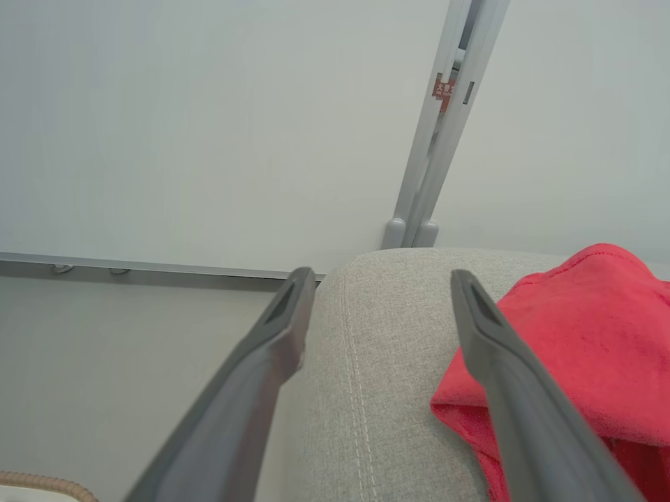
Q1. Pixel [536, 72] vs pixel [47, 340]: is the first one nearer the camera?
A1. yep

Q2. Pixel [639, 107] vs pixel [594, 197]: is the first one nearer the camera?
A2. yep

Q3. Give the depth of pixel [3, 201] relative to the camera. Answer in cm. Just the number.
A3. 60.6

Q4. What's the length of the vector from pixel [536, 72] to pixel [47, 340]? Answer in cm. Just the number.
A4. 93.4

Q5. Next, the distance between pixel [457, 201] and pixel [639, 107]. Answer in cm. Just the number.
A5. 35.2

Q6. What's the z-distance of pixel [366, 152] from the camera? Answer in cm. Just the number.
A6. 58.3

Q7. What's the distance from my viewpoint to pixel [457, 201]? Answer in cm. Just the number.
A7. 64.6

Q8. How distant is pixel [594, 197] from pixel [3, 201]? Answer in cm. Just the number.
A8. 109.0

